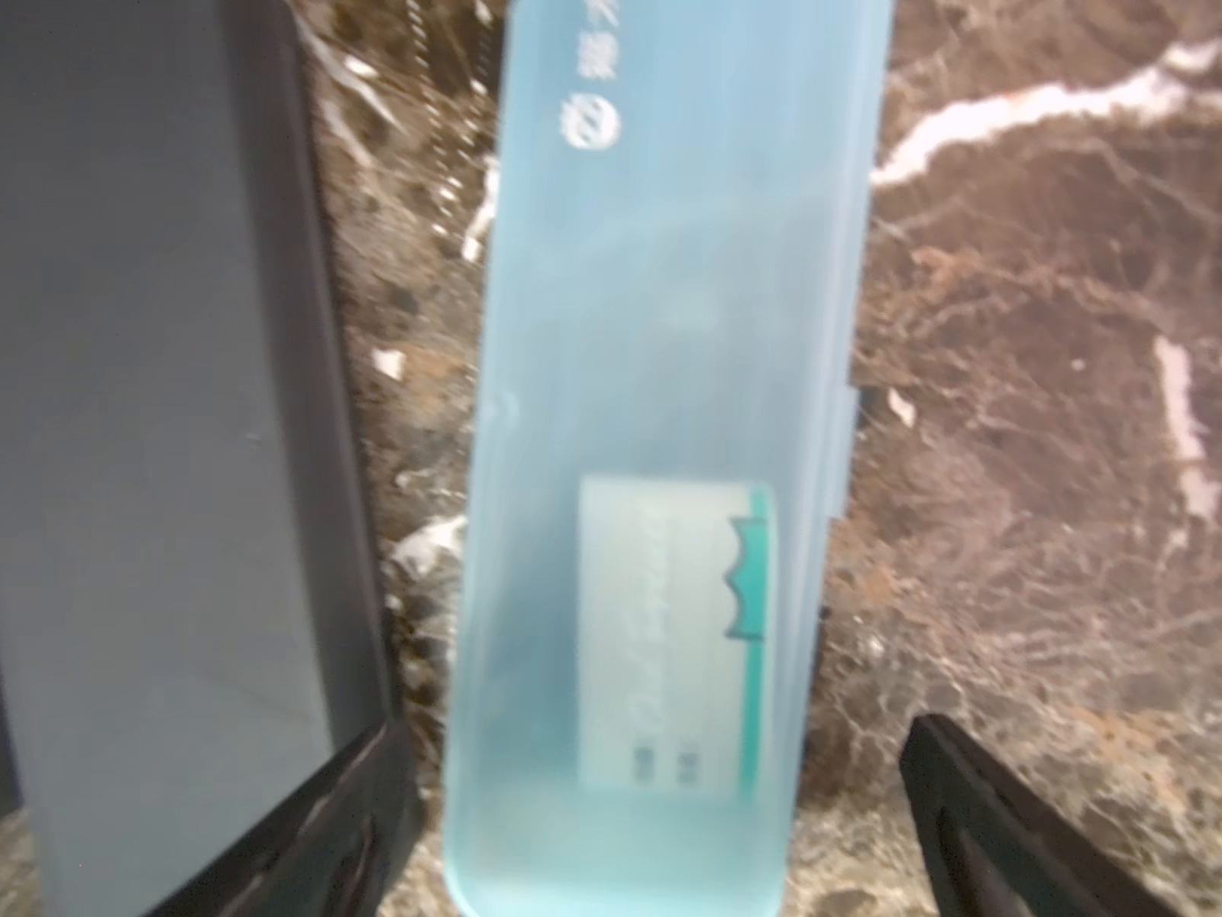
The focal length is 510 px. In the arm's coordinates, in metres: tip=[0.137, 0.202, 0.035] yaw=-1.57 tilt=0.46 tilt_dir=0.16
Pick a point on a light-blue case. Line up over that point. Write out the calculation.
Light-blue case: at (645, 762)
Going straight down, the gripper lands at: (653, 721)
Error right in the picture: about -0.001 m
Error up in the picture: about -0.008 m
Picture right, in the arm's axes = (cos(yaw), sin(yaw)) = (cos(-1.57), sin(-1.57)) = (0.001, -1.000)
Picture up, in the arm's axes = (-sin(yaw), cos(yaw)) = (1.000, 0.001)
Move = error right * picture right + error up * picture up = -0.001 * (0.001, -1.000) + (-0.008) * (1.000, 0.001) = (-0.008, 0.001) m
Target = tip + move = (0.137, 0.202) + (-0.008, 0.001) = (0.129, 0.203) m
Length of the move = sqrt((-0.008)^2 + 0.001^2) = 0.008 m
Lined up to begin with (within 0.02 m)? 0.008 < 0.02, so yes
